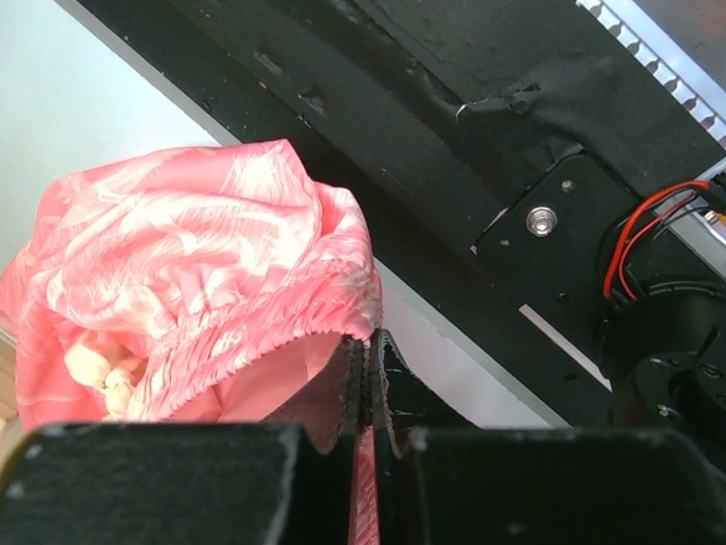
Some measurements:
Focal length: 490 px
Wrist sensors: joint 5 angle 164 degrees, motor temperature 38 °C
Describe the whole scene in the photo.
A dark gripper is pinching the gathered edge of a shiny pink piece of fabric with a pale pattern. Behind it is a black frame or panel with a screw, running diagonally over a pale surface. Red and black wires run beside a dark round part on the right.
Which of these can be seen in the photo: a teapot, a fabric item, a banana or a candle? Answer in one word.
Fabric
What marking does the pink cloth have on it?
It has a pale, whitish streaky print over the pink.
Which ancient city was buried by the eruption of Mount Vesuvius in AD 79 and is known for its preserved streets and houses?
Pompeii
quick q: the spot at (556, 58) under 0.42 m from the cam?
yes
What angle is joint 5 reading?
Joint 5 is reading 164 degrees.
